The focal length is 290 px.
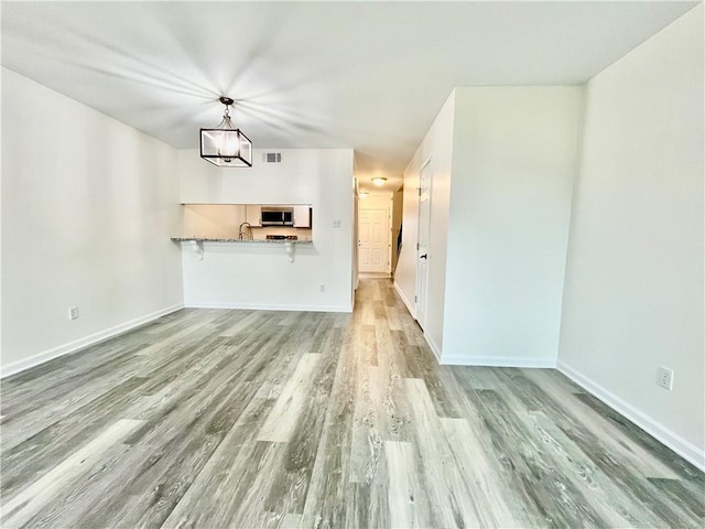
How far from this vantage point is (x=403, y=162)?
4.96 metres

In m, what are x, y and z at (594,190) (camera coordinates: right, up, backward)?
(1.85, 0.57, -2.21)

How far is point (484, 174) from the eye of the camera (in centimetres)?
248

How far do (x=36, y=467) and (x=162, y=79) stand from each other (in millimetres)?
2645

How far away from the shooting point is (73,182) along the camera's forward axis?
280 centimetres

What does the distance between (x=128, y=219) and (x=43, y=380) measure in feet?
6.34

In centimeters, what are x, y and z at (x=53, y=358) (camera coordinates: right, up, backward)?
(-270, -85, -261)

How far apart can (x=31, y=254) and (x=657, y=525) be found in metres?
4.32

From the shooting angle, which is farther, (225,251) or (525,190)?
(225,251)

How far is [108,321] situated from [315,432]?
2.96m

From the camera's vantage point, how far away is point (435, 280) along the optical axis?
3.00 meters

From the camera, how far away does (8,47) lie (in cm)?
199

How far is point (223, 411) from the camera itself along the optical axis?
186cm

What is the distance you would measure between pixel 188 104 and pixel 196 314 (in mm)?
2729

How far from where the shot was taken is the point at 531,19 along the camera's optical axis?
5.38 ft

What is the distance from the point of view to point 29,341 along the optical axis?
2.45 m

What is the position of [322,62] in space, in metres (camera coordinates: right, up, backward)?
(-0.22, 1.46, -2.08)

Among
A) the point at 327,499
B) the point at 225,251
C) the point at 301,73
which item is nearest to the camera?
the point at 327,499

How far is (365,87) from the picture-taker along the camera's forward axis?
2.43 m

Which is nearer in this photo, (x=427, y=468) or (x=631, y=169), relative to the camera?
(x=427, y=468)

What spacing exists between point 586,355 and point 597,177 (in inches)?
53.7

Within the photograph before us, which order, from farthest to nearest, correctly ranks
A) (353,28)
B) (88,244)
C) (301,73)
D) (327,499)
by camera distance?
1. (88,244)
2. (301,73)
3. (353,28)
4. (327,499)

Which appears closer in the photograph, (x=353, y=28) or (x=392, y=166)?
(x=353, y=28)
